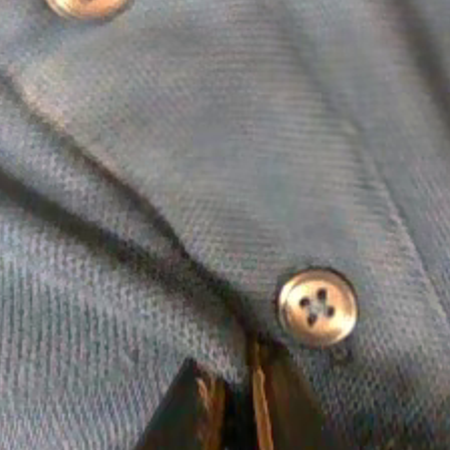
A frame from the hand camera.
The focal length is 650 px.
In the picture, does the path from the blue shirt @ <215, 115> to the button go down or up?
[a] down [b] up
[a] down
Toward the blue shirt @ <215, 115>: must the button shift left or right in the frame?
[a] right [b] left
[b] left
